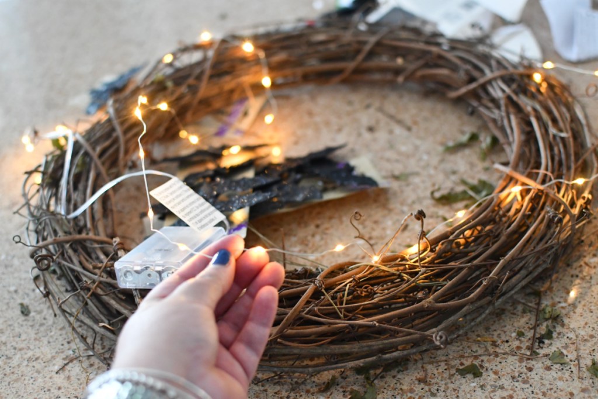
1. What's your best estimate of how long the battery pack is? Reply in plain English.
Looks like 7.3 cm.
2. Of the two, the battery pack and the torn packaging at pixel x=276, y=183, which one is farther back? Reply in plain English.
The torn packaging is further.
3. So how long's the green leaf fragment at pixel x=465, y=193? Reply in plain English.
Approximately 4.7 cm.
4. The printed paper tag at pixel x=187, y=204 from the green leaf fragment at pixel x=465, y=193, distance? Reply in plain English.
The distance is about 21.7 cm.
